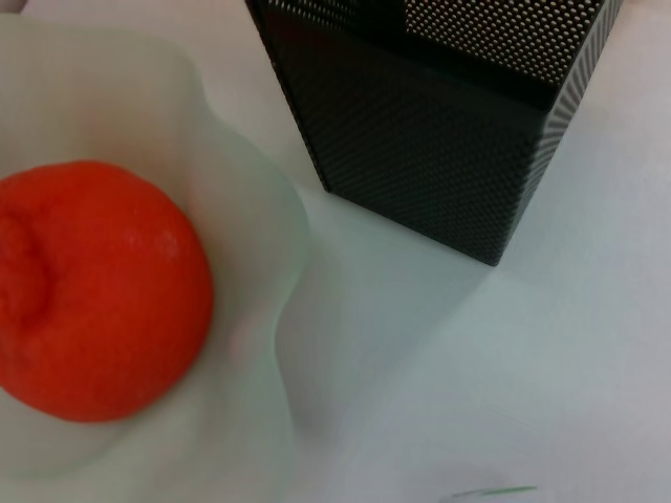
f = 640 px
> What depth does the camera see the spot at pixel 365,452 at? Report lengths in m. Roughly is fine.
About 0.22 m.
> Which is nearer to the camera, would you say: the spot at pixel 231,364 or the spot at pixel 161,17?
The spot at pixel 231,364 is closer to the camera.
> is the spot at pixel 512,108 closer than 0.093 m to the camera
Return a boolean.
False
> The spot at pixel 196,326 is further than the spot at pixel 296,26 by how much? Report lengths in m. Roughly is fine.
0.07 m behind.
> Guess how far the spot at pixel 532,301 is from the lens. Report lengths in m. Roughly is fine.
Roughly 0.22 m from the viewpoint.
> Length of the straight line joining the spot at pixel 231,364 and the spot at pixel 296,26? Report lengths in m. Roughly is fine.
About 0.11 m.
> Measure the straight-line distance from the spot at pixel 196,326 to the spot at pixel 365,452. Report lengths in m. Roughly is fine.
~0.07 m
